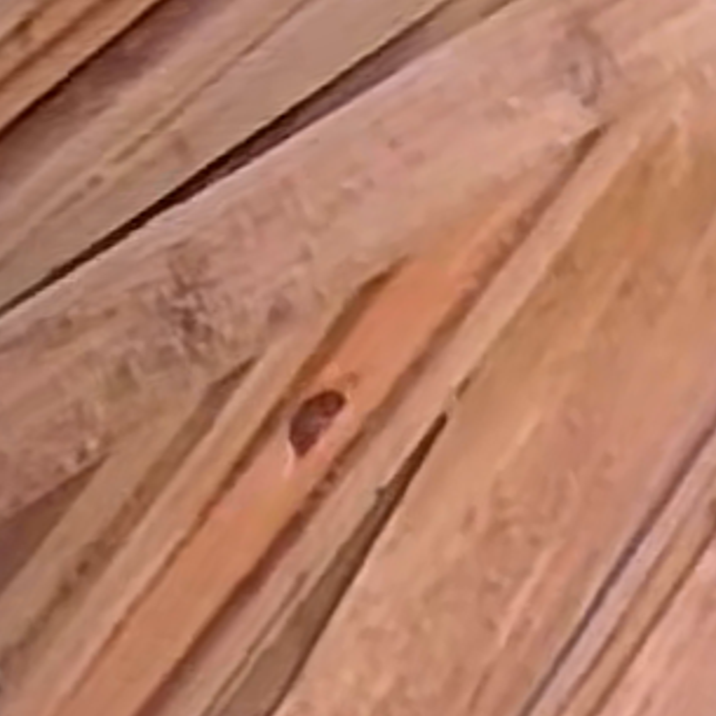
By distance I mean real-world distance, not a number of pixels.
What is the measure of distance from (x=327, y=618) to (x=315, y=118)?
19.9 cm

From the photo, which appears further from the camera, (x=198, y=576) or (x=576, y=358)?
(x=576, y=358)

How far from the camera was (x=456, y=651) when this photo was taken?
0.684 metres

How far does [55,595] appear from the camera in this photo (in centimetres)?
65.5

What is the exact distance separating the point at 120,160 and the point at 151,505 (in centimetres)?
14.3

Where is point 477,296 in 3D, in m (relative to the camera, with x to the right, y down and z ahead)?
(0.050, -0.025, 0.751)

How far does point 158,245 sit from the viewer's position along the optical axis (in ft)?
2.234

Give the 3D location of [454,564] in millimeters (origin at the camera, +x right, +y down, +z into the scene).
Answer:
(38, 81, 706)

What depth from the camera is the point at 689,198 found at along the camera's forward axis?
0.800m

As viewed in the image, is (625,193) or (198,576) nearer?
(198,576)

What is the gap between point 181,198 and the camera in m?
0.704

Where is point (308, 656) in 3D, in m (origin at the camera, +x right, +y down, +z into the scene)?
(-0.019, 0.115, 0.698)

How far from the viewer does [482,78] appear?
0.738 metres

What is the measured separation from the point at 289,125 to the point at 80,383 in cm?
14.9

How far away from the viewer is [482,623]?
0.689 metres

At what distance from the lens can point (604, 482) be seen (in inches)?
28.80

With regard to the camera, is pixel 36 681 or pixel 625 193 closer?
pixel 36 681

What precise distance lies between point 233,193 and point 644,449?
0.656 ft

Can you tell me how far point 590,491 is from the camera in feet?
2.388

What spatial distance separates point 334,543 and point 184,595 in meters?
0.068

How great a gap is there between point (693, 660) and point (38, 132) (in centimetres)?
32.7
